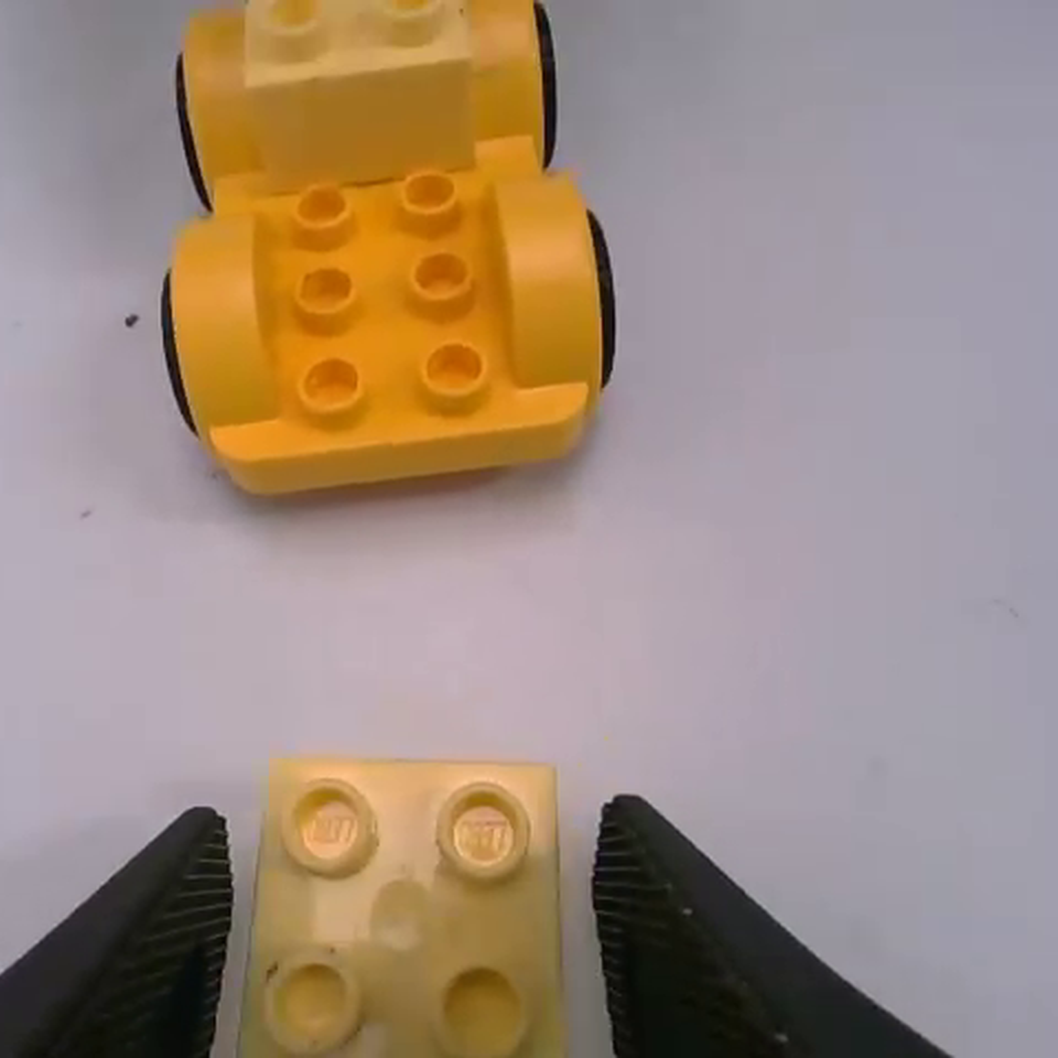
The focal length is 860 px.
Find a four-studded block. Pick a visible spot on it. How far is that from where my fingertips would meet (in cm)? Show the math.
Where the fingertips would meet: pixel (415, 849), depth ≈ 9.5 cm
Four-studded block: pixel (406, 904), depth ≈ 8.5 cm
Forward = object depth - fingertip depth = 8.5 - 9.5 = -1.0 cm
Right of the fingertips ≈ -0.1 cm
Down from the fingertips ≈ 0.2 cm
Total distance = sqrt(forward^2 + right^2 + down^2) = sqrt((-1.0)^2 + (-0.1)^2 + 0.2^2) = 1.0 cm
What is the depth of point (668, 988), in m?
0.071
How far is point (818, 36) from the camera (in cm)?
16.7
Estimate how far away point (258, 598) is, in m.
0.124
